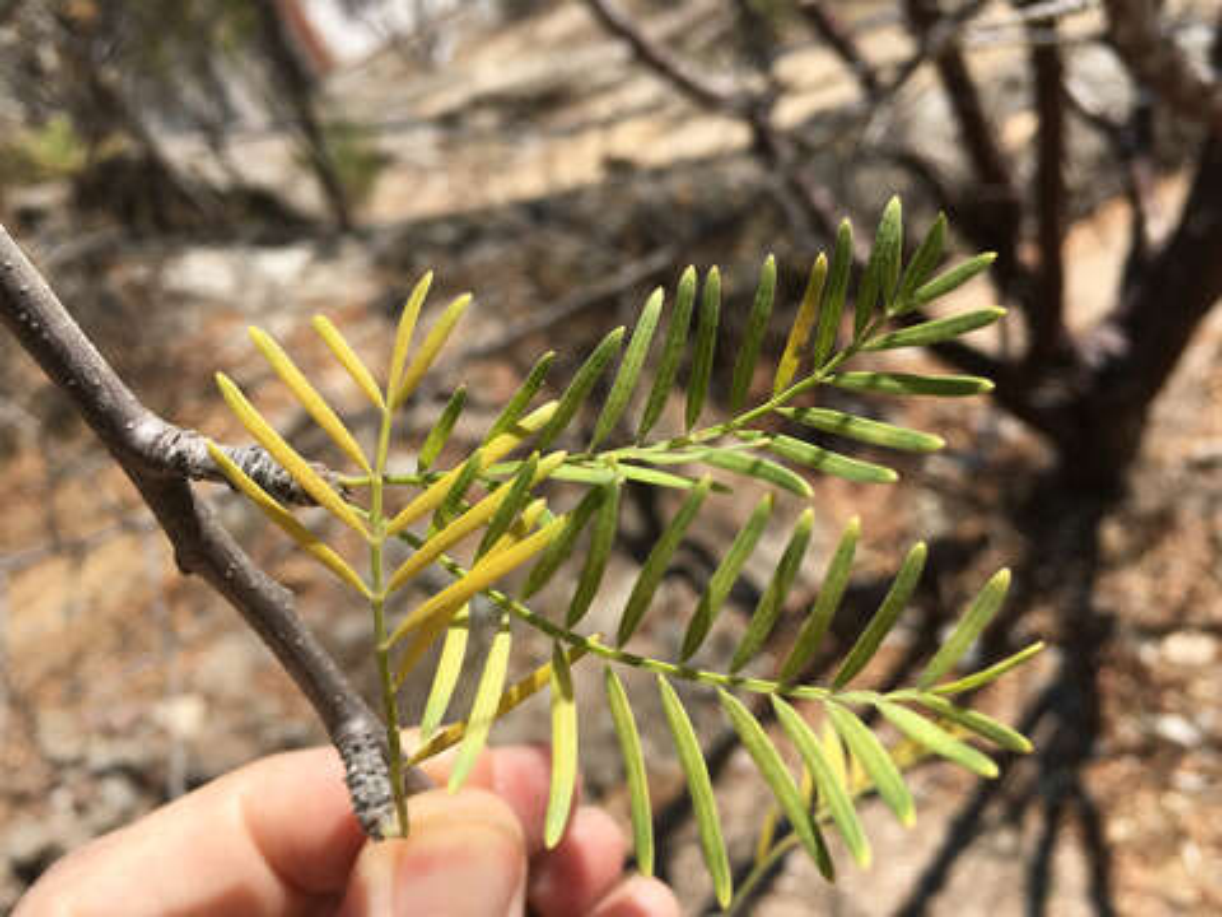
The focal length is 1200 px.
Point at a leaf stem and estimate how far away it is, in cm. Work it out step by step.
Location: (380, 622)
Edge pixels: (385, 408), (400, 836)
Span in pixels = √((400 - 385)² + (836 - 408)²) = 428 px
True span ≈ 4.3 cm
Distance from the camera = focal length × true span / span in pixels = 1200 × 4.3 / 428 = 12.1 cm
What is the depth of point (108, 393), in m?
0.128
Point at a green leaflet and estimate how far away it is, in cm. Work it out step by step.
Location: (698, 793)
Edge pixels: (660, 676), (729, 902)
Span in pixels = √((729 - 660)² + (902 - 676)²) = 236 px
True span ≈ 2.3 cm
Distance from the camera = focal length × true span / span in pixels = 1200 × 2.3 / 236 = 11.7 cm
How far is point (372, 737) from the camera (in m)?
0.150
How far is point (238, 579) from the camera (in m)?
0.138
